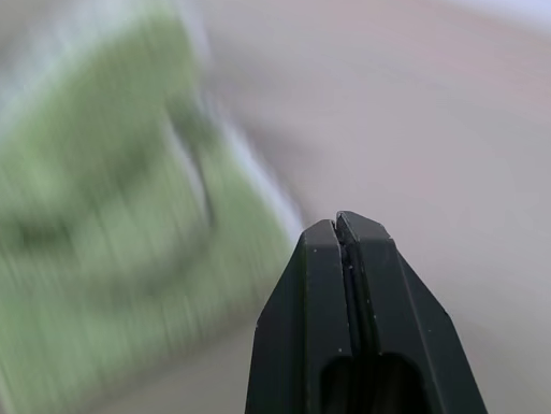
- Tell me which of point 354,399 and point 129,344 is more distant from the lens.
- Point 129,344
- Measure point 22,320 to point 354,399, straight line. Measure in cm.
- 13.1 cm
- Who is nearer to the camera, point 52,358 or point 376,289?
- Point 376,289
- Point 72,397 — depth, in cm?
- 13.7 cm
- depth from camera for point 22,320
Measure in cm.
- 14.8 cm
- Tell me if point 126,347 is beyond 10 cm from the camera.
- Yes
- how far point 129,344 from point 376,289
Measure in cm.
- 11.0 cm
